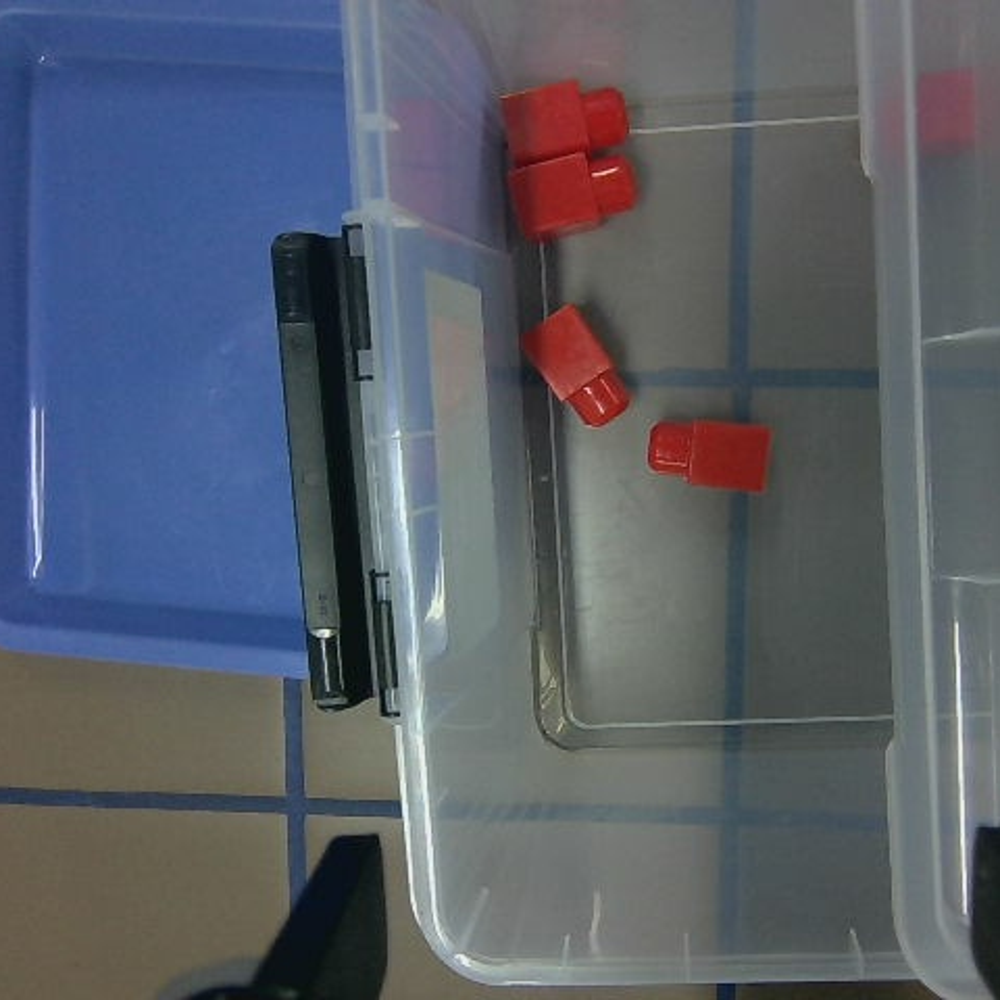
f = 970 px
<question>how far ahead of the gripper tips is the grey-rimmed tray @ <717, 719> along its axis
Give it in meters.</question>
<answer>0.341 m.</answer>
<question>Gripper needs to go left or right to reach the grey-rimmed tray @ <717, 719>?</question>
<answer>Right.</answer>
